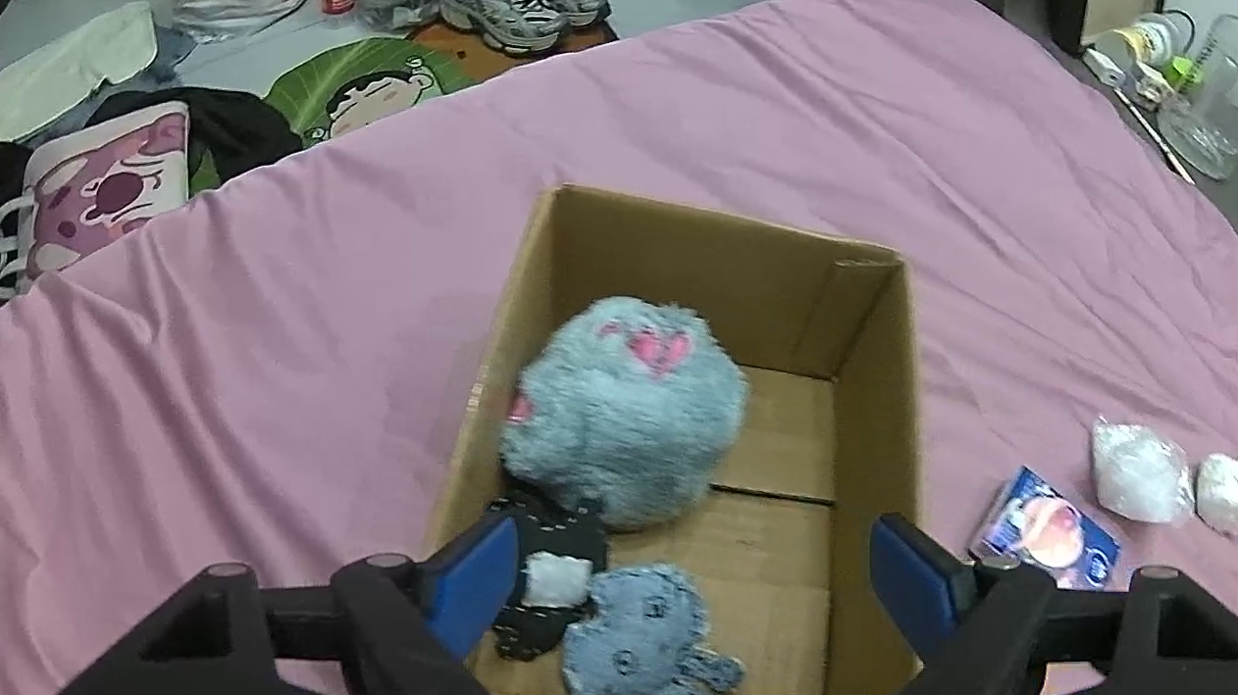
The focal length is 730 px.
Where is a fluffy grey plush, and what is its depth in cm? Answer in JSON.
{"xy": [630, 408], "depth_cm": 26.4}
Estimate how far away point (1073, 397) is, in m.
0.392
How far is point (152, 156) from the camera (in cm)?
76.7
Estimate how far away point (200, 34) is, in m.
1.015
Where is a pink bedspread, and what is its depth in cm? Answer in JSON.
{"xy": [248, 381], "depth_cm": 29.9}
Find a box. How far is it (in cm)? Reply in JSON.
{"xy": [809, 315], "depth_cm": 32.7}
